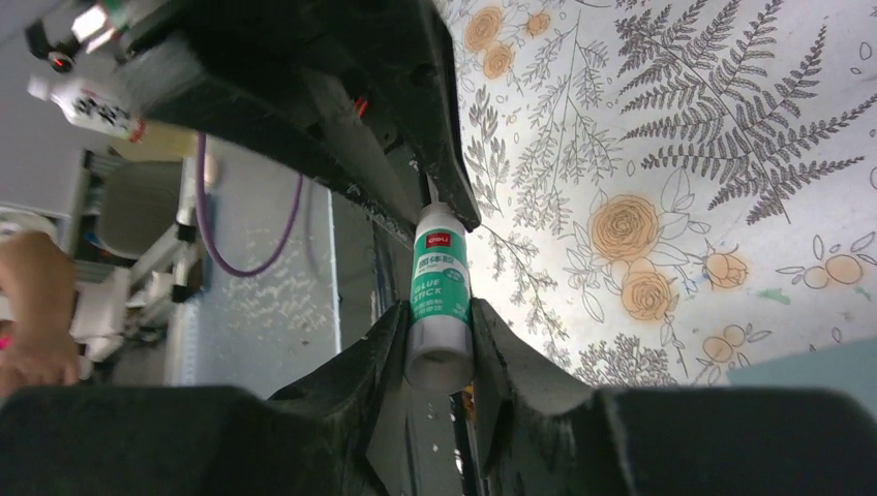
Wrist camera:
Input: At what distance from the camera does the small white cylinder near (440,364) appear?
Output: The distance from the camera to the small white cylinder near (440,364) is 119 mm.
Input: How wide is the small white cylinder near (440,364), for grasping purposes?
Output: In reality, the small white cylinder near (440,364) is 18 mm wide.
